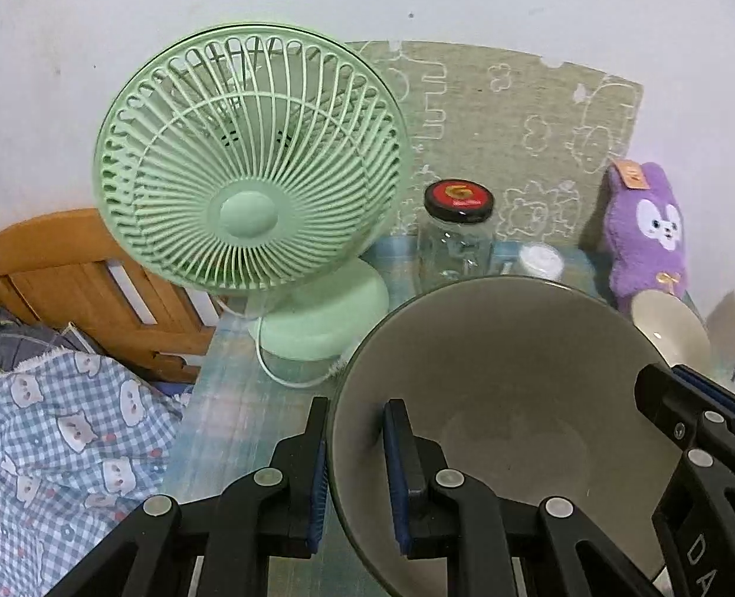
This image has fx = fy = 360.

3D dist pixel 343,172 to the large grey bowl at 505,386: 14.5 centimeters.
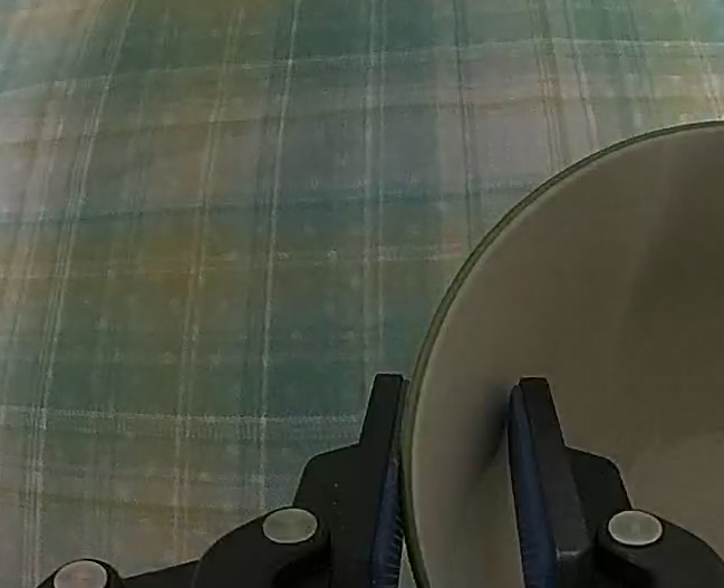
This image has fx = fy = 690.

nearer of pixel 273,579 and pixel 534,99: Pixel 273,579.
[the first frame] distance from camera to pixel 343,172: 20.3 centimeters.
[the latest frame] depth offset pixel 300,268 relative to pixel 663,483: 7.5 centimeters.
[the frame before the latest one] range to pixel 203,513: 6.6 centimeters.
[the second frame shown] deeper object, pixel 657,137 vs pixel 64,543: Pixel 64,543.
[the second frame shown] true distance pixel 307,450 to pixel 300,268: 5.5 centimeters.
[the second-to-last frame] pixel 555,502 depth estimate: 6.5 centimeters.
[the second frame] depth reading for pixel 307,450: 18.8 centimeters.
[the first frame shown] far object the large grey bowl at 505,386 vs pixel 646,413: The large grey bowl at 505,386.
